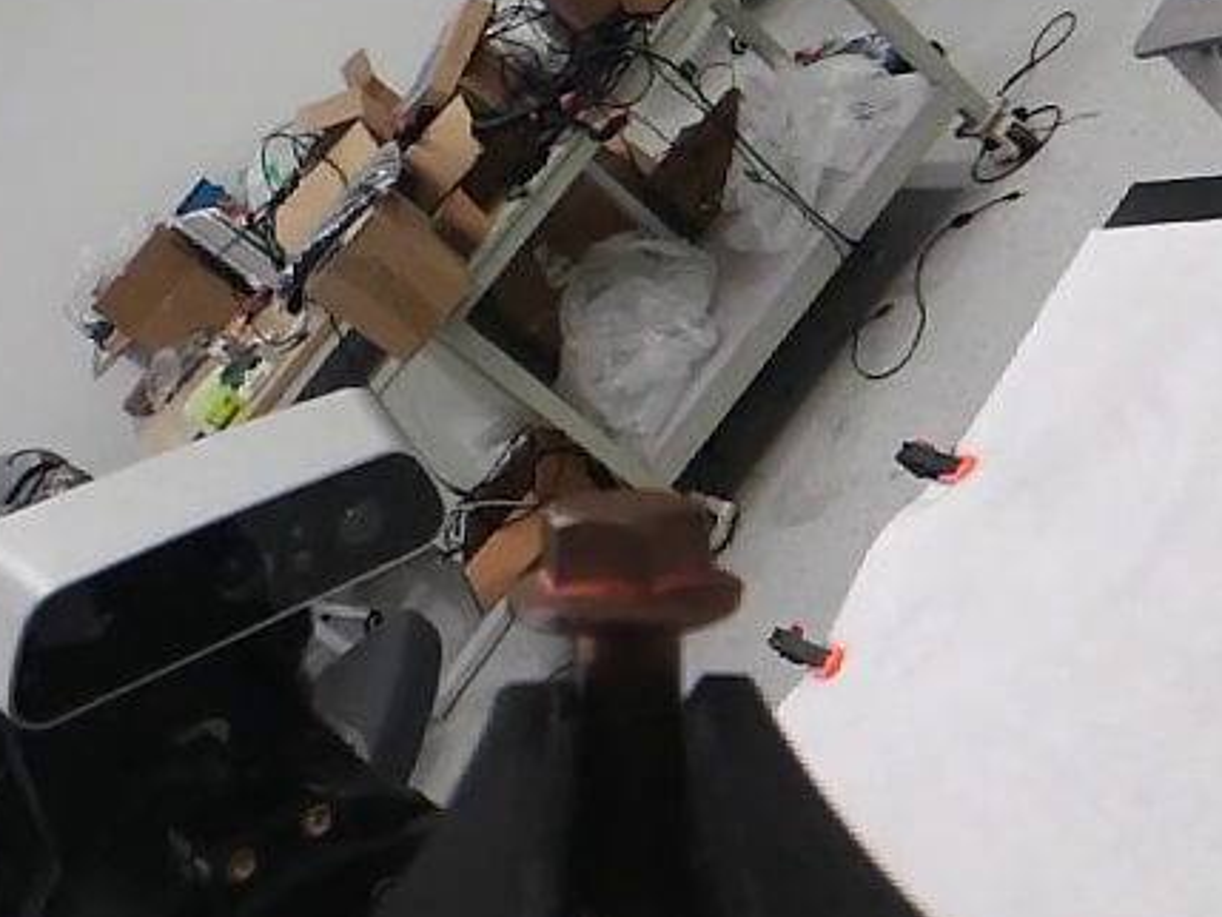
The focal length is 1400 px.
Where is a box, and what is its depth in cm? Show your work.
Position in the image: (169, 297)
Endpoints: (135, 341), (205, 262)
Span in pixels = sqrt((205 - 135)^2 + (341 - 262)^2) = 106 px
Real span ≈ 24.4 cm
Distance from the camera = focal length * real span / span in pixels = 1400 * 24.4 / 106 = 322.3 cm
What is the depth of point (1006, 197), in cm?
247.2
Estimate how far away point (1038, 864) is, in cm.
53.0
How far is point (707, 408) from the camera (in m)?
2.486
